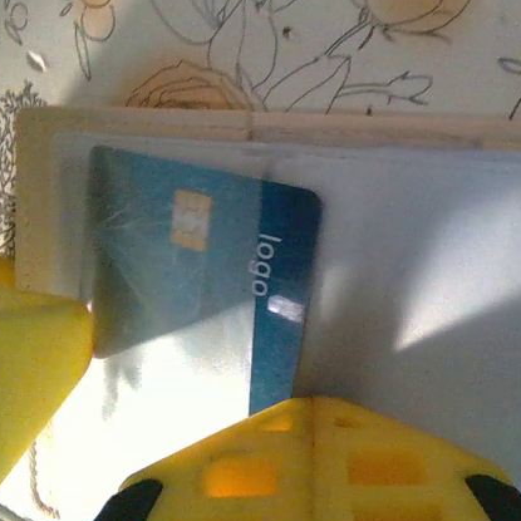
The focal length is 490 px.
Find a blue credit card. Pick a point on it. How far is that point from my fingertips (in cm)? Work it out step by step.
Where the fingertips would meet: pixel (312, 423), depth ≈ 9.3 cm
Blue credit card: pixel (192, 244), depth ≈ 10.1 cm
Forward = object depth - fingertip depth = 10.1 - 9.3 = 0.8 cm
Right of the fingertips ≈ -2.5 cm
Down from the fingertips ≈ -3.4 cm
Distance = √(forward² + right² + down²) = √(0.8² + (-2.5)² + (-3.4)²) = 4.3 cm
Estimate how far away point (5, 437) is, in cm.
8.3
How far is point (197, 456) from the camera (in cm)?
7.0
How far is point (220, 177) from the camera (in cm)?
9.7
